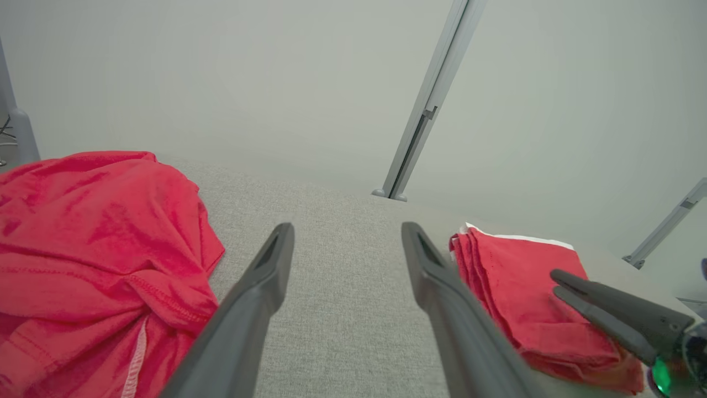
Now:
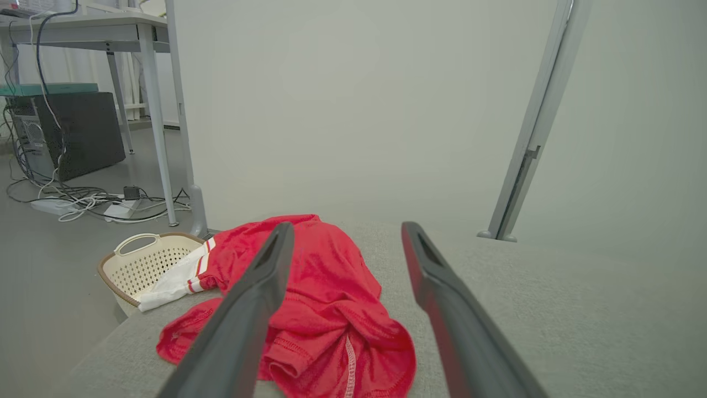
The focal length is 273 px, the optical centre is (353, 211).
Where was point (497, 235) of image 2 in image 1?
[390, 194]
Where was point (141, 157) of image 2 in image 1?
out of view
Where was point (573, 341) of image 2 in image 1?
hidden
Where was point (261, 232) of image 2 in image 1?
[62, 173]
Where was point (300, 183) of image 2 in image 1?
[170, 118]
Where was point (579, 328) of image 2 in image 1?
hidden
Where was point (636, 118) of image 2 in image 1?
[521, 91]
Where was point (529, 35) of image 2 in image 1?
out of view
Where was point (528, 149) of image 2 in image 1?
[425, 109]
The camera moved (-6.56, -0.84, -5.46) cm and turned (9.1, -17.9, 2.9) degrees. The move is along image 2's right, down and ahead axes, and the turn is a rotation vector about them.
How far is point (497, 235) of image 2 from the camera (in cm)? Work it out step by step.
Same point in image 1: (390, 194)
Lens distortion: small
Without the rotation = (390, 194) rotated by (-9.1, 17.9, -2.9) degrees = (484, 234)
Disparity in x = 484 - 497 = -13 px
Pixels from centre = 484 - 353 = 131 px
Depth = (focal length × move right - pixels from centre × move ahead) / disparity = (273 × (-6.56) - 131 × (-5.46)) / (-13) = (-1790.88 - (-715.26)) / (-13) = -1075.62 / (-13) = 82.7 cm
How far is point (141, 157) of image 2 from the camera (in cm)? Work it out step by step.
Same point in image 1: out of view, so can't triangulate
Estimated depth ≈ 196.3 cm
